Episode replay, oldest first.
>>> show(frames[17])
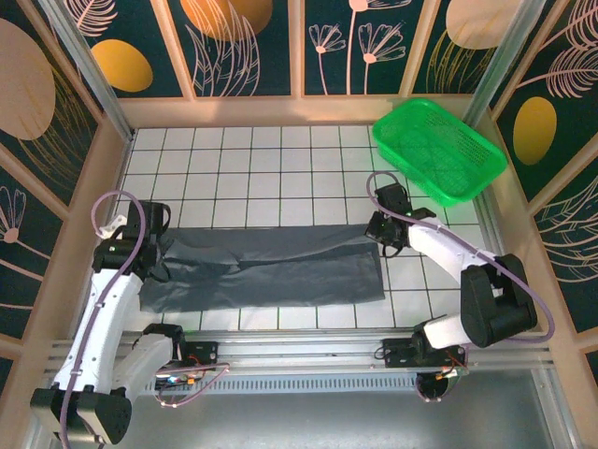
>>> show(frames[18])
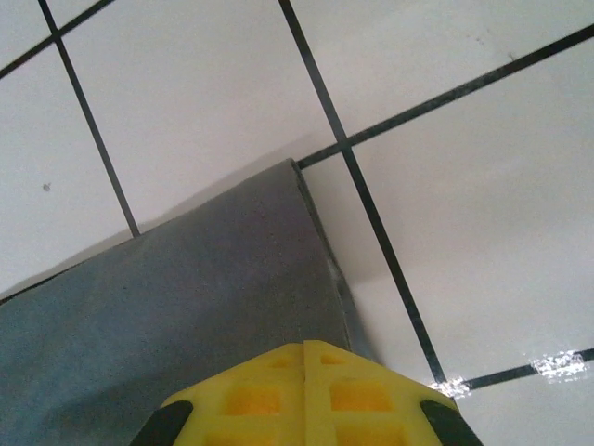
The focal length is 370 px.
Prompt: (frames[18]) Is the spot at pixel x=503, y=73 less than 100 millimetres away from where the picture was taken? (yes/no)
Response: no

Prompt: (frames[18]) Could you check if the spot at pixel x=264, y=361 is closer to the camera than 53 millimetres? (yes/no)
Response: no

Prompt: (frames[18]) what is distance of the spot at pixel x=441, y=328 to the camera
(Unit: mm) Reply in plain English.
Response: 136 millimetres.

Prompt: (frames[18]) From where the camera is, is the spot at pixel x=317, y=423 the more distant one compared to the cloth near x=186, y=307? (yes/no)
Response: no

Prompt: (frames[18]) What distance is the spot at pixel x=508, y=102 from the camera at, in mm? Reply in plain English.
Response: 124 millimetres, roughly.

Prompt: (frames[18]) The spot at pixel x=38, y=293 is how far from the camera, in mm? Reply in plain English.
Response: Maybe 179 millimetres.

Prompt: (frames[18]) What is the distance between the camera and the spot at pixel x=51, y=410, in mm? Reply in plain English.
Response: Roughly 176 millimetres from the viewpoint.

